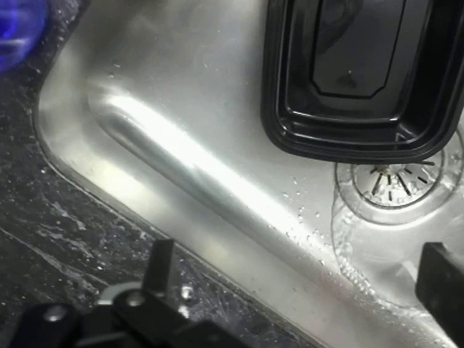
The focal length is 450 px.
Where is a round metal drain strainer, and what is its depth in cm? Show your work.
Position in the image: (390, 192)
Endpoints: (343, 201), (462, 169)
Size in pixels = √((462 - 343)² + (201 - 169)²) = 123 px
Physical size ≈ 10.8 cm
Distance from the camera = focal length · physical size / size in pixels = 450 · 10.8 / 123 = 39.5 cm
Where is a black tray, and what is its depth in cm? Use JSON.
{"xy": [377, 39], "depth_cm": 36.2}
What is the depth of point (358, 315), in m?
0.436
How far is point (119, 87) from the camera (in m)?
0.364
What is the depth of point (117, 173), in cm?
31.6
